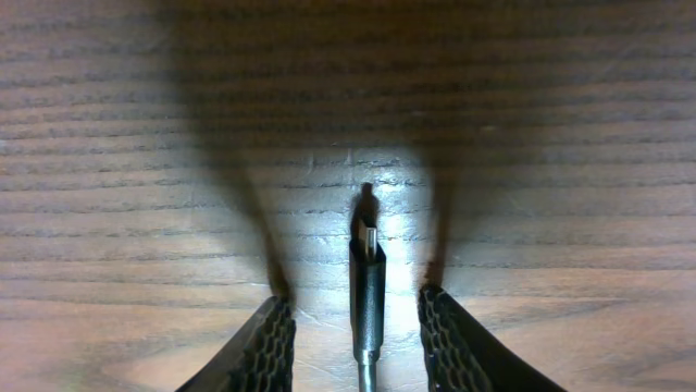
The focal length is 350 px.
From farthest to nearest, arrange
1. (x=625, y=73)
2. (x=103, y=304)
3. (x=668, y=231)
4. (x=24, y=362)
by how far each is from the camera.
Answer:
1. (x=24, y=362)
2. (x=103, y=304)
3. (x=668, y=231)
4. (x=625, y=73)

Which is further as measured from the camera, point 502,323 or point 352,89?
point 502,323

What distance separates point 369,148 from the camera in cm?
6.9

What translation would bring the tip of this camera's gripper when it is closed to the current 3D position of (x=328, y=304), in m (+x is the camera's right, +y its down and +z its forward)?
(-0.004, -0.003, 0.006)

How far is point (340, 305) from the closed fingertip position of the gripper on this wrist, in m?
0.007

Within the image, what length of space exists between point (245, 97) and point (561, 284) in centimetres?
9.2

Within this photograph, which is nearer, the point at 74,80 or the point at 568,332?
the point at 74,80

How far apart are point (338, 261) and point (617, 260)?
7.0 centimetres

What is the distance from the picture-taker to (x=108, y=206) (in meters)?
0.079

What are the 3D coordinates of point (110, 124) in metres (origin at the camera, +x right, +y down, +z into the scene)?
(-0.044, -0.013, 0.066)

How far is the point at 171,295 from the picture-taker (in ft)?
0.326

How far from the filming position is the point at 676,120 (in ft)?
0.209

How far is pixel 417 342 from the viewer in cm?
11.3

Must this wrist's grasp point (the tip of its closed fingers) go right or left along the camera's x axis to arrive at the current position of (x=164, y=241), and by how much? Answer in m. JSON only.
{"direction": "left", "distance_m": 0.044}

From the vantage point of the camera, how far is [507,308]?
0.101 meters

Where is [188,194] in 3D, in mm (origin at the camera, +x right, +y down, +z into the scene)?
(-34, 0, 76)

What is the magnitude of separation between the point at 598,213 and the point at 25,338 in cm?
17.0

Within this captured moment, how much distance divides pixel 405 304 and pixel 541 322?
0.043 metres

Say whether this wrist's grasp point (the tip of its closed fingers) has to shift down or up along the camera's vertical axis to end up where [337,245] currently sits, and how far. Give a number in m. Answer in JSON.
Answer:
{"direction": "up", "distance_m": 0.022}

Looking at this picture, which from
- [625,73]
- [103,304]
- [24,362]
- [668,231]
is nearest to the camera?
[625,73]

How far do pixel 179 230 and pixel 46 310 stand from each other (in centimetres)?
6.1

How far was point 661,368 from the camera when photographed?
12.2cm

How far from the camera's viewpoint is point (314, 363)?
12.3 cm

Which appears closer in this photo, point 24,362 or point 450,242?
point 450,242

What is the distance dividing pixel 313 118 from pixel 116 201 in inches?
1.95

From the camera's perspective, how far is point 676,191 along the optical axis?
2.90 inches

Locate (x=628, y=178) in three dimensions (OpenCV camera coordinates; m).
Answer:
(0.058, -0.003, 0.072)
